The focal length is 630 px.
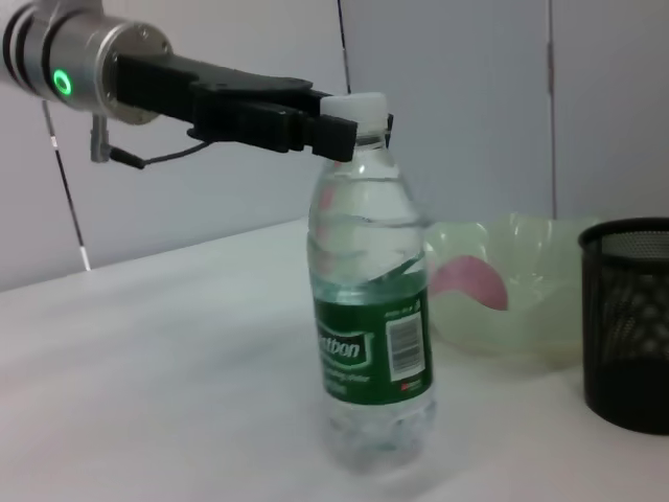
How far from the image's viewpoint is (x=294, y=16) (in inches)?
33.55

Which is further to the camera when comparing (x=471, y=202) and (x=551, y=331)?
(x=471, y=202)

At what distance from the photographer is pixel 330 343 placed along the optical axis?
324 mm

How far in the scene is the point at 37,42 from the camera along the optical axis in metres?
0.349

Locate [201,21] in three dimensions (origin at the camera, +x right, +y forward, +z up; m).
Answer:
(-0.176, 0.800, 0.290)

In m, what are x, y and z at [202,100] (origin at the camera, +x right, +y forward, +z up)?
(-0.067, 0.305, 0.073)

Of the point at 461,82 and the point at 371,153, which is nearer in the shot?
the point at 371,153

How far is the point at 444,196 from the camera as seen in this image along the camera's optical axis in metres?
0.767

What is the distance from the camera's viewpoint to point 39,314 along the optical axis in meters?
0.676

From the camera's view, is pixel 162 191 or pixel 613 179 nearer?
pixel 613 179

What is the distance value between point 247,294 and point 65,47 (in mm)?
355

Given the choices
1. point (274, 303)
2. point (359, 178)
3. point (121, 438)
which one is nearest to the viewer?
point (359, 178)

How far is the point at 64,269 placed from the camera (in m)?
0.813

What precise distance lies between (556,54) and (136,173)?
0.529 m

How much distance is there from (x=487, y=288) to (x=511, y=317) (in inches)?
3.10

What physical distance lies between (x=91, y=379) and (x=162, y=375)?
2.34 inches

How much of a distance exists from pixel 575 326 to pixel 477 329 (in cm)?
6.6

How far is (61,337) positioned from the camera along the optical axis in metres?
0.606

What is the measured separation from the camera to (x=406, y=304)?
311 mm

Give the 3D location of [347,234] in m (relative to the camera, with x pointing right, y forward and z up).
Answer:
(0.003, 0.302, 0.009)

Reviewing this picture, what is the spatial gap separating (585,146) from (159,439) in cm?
41.5

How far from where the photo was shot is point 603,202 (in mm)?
550

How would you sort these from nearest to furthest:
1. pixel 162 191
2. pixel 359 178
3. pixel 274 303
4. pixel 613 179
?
pixel 359 178 < pixel 613 179 < pixel 274 303 < pixel 162 191
